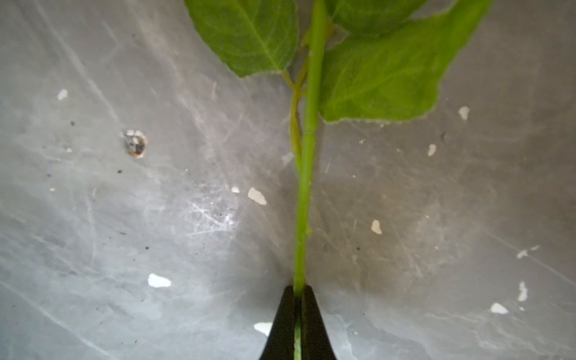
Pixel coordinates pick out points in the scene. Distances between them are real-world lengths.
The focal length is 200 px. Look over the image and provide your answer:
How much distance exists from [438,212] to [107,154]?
135 mm

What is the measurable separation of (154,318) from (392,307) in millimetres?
112

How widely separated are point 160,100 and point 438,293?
142 millimetres

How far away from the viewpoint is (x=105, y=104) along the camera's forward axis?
7.3cm

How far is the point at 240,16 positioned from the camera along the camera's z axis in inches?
2.40

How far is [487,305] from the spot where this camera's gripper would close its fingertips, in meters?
0.094

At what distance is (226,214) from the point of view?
3.30 inches

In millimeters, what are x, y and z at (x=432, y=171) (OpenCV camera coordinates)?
(56, -4, 83)

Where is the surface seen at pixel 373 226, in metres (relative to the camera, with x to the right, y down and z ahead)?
(0.034, 0.018, 0.087)

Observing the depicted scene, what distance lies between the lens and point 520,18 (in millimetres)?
71

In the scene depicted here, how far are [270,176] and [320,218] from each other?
27 millimetres

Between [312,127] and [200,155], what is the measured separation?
0.145 feet

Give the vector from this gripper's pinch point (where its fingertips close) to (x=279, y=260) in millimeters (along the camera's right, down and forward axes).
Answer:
(-7, -18, -6)

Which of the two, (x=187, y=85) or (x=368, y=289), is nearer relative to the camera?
(x=187, y=85)

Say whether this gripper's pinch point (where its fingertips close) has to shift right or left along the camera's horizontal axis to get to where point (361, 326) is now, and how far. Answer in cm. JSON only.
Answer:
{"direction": "right", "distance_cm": 3.2}

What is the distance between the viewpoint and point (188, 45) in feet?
0.229

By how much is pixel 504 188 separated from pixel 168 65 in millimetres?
140

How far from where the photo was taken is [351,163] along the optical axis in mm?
81

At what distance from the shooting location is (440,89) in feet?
0.248

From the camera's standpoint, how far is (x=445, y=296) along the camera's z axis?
0.317 feet

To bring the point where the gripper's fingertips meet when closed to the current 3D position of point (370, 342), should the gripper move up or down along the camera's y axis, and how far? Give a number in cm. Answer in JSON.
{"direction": "down", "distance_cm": 2.5}

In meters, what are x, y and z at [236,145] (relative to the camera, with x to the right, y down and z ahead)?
(-0.022, -0.013, 0.078)

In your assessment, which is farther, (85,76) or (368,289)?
(368,289)

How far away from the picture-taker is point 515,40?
73 mm
